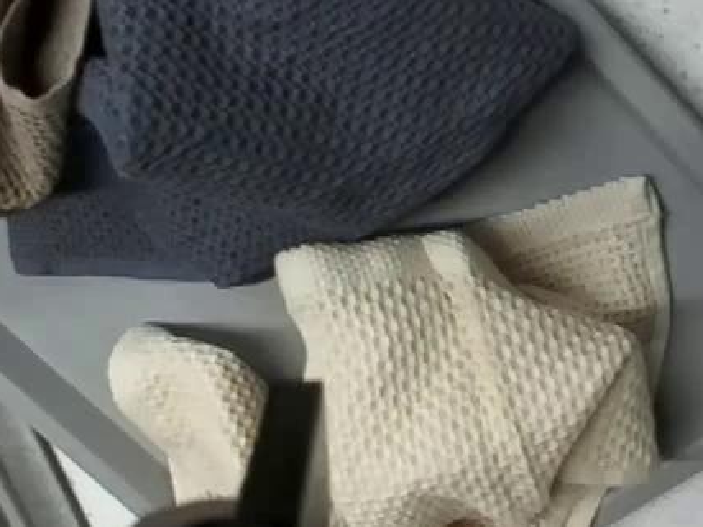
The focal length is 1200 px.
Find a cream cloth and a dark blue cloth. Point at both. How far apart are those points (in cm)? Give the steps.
Cream cloth: at (483, 330), depth ≈ 40.3 cm
Dark blue cloth: at (322, 64), depth ≈ 36.7 cm
Gap in the image plane ≈ 9.7 cm
Depth gap = 40.3 - 36.7 = 3.6 cm
Straight-line distance = √(gap in the image plane² + depth gap²) = √(9.7² + 3.6²) = 10.3 cm
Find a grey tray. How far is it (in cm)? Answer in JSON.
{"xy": [30, 330], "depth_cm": 51.8}
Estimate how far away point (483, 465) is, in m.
0.400
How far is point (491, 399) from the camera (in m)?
0.399
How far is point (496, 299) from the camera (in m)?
0.405
